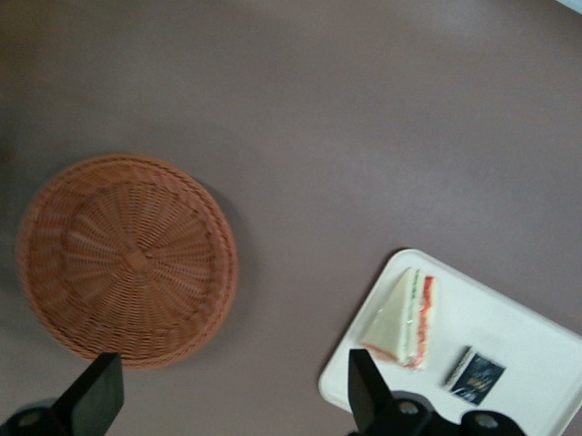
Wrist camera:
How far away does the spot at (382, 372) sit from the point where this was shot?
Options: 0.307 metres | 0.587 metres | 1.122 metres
0.587 metres
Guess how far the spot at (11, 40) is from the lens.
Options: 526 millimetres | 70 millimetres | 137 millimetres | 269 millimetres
526 millimetres
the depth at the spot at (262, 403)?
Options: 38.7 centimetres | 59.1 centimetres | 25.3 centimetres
59.1 centimetres
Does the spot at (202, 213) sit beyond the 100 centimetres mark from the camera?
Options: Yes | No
No
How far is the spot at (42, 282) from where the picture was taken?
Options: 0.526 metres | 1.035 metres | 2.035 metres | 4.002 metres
0.526 metres
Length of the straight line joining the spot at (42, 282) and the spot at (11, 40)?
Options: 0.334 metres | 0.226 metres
0.334 metres
